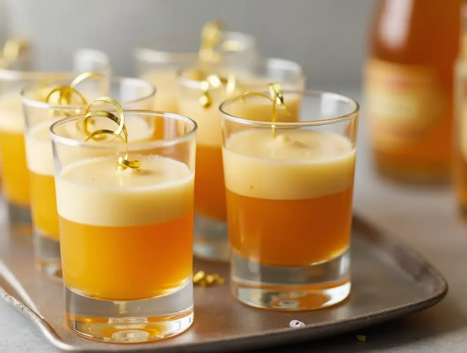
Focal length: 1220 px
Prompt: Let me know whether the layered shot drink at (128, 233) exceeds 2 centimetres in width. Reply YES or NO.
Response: YES

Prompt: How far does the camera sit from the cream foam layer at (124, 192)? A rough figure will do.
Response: approximately 45 centimetres

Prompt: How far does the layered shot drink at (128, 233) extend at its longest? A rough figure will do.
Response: approximately 9 centimetres

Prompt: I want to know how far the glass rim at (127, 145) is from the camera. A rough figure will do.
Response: approximately 45 centimetres

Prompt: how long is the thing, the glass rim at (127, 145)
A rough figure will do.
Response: approximately 5 centimetres

